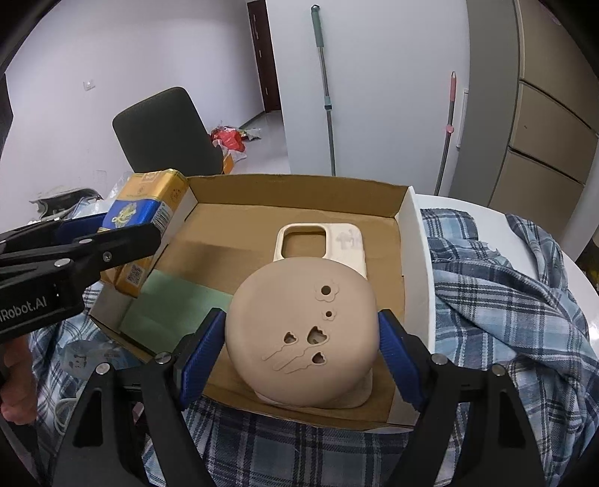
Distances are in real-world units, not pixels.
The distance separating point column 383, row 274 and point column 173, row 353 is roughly 15.2 cm.
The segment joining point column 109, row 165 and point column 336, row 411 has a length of 189.4 cm.
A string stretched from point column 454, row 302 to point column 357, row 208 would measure 12.0 cm.
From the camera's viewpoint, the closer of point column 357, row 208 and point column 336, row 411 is point column 336, row 411.
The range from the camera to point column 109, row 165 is 116.9 cm.
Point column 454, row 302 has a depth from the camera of 14.4 cm.
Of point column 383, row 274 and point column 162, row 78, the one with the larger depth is point column 162, row 78.
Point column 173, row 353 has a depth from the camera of 7.2 cm.
